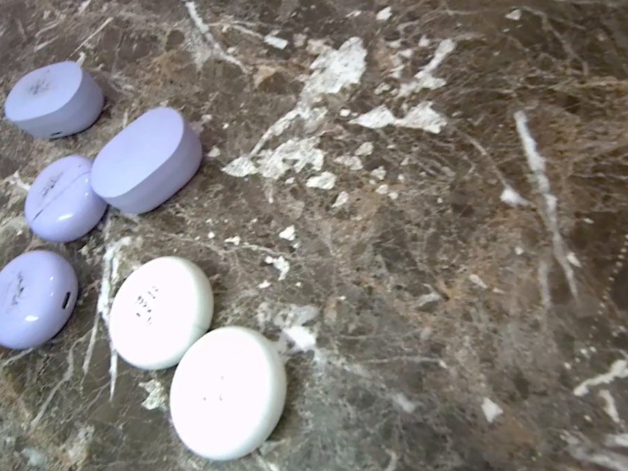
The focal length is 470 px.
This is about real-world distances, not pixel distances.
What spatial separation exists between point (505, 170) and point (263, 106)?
0.457 feet

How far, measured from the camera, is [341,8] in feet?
0.930

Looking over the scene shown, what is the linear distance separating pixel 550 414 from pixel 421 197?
0.324 ft

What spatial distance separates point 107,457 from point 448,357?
159 millimetres

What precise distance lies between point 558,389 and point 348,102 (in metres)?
0.163

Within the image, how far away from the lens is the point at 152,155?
251 mm

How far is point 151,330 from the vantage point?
21.1 centimetres

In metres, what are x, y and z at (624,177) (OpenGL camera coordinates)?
(0.128, 0.022, -0.185)

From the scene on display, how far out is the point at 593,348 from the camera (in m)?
0.165

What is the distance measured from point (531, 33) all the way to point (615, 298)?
0.429 feet

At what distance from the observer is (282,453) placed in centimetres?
19.0

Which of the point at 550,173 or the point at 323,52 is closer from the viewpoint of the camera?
the point at 550,173

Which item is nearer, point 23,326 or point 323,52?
point 23,326

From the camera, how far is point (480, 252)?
0.637 feet

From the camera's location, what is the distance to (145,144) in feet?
0.838

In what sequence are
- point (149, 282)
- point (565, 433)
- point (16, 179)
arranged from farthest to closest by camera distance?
point (16, 179)
point (149, 282)
point (565, 433)

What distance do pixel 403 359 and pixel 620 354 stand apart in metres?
0.078

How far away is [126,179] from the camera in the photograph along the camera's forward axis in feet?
0.823

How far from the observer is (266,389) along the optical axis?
0.185m

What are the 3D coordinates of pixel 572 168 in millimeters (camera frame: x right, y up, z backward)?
(111, 27, -195)

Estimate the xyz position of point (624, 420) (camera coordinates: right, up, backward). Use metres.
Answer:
(0.107, -0.059, -0.153)

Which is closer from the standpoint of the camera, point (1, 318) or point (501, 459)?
point (501, 459)

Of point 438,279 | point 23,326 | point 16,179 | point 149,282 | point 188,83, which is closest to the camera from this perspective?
point 438,279
